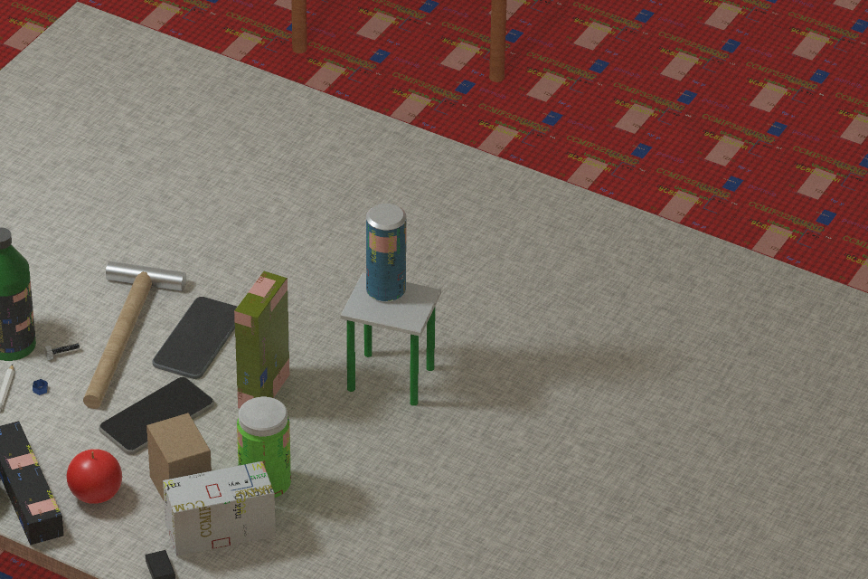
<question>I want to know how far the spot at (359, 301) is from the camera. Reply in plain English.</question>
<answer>4.40 metres from the camera.</answer>
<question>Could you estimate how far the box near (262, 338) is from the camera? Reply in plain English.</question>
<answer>I'd say 4.35 metres.</answer>
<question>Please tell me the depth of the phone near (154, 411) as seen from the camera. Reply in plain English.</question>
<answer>Maybe 4.42 metres.</answer>
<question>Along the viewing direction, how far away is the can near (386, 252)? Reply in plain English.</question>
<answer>It's 4.33 metres away.</answer>
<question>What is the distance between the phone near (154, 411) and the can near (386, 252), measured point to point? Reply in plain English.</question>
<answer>Roughly 0.39 metres.</answer>
